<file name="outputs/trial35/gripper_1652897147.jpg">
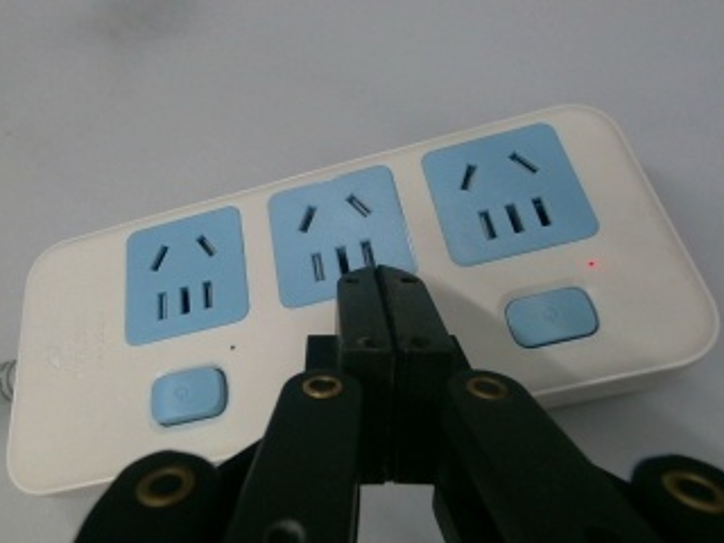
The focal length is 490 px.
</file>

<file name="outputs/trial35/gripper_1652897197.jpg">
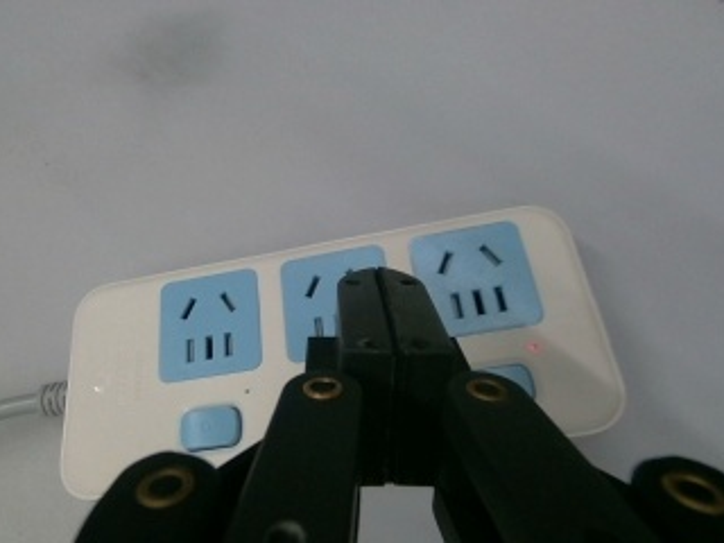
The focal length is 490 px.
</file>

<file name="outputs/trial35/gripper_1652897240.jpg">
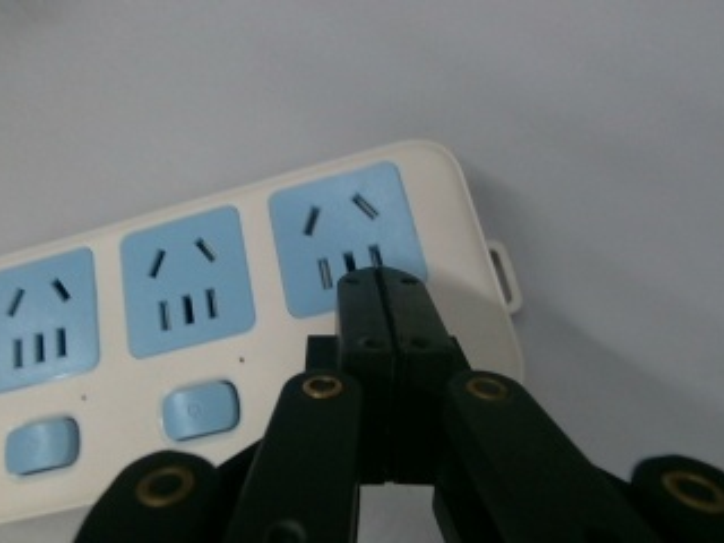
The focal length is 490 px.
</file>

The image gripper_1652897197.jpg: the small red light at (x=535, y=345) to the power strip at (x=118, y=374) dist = 12.6 centimeters.
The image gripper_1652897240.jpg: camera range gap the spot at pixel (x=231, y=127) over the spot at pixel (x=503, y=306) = 5.3 centimeters.
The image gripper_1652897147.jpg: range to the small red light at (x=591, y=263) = 11.1 centimeters.
